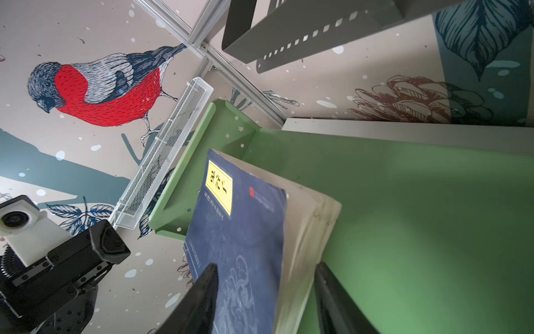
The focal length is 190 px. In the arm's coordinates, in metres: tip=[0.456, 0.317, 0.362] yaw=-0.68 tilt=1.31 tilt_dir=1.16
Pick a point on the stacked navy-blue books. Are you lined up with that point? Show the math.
Stacked navy-blue books: at (236, 231)
Going straight down, the gripper lands at: (336, 291)
Error right in the image ≈ -0.048 m
Error up in the image ≈ 0.039 m
Image right, in the arm's axes = (cos(yaw), sin(yaw)) = (cos(-0.68), sin(-0.68)) = (0.778, -0.629)
Image up, in the arm's axes = (-sin(yaw), cos(yaw)) = (0.629, 0.778)
Move = error right · image right + error up · image up = -0.048 · (0.778, -0.629) + 0.039 · (0.629, 0.778) = (-0.013, 0.061) m
Target = tip + move = (0.456, 0.317) + (-0.013, 0.061) = (0.443, 0.378) m
Distance to move = √((-0.013)² + 0.061²) = 0.062 m
Lined up (within 0.02 m)? 0.062 ≥ 0.02, so no
